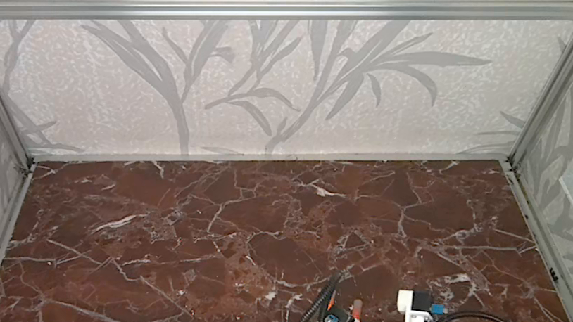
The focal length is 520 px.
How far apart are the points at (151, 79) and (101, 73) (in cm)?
10.5
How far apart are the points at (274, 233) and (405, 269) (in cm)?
27.6
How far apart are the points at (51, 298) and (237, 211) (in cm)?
41.9
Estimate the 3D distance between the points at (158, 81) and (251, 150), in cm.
28.5
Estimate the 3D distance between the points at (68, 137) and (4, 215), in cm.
23.2
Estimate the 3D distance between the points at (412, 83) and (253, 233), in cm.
47.8
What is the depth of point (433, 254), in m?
1.070
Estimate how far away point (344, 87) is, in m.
1.137
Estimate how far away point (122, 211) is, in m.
1.142
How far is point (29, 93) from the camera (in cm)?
113.4
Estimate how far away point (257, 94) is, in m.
1.149
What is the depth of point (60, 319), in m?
0.978
